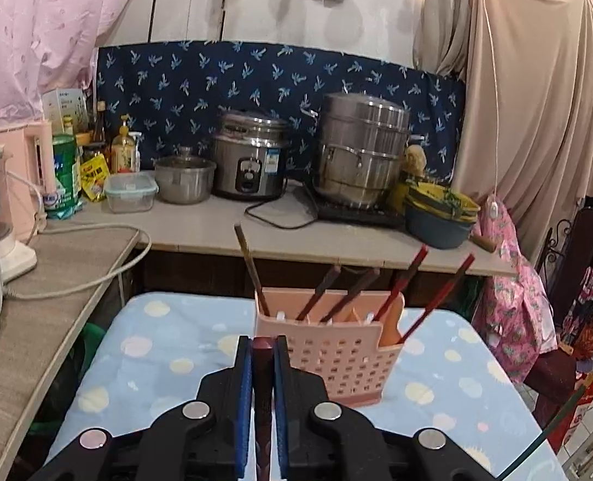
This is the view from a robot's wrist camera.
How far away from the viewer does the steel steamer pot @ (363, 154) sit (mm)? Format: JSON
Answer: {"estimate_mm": 892}
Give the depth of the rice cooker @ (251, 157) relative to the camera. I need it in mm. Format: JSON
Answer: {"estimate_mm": 959}
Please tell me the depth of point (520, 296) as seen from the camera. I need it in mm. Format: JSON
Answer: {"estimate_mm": 969}
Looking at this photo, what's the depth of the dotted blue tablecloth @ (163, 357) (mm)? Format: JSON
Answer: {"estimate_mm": 440}
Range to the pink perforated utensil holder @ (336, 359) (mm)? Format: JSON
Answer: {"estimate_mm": 374}
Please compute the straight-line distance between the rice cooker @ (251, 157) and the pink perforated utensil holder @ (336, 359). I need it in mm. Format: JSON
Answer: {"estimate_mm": 721}
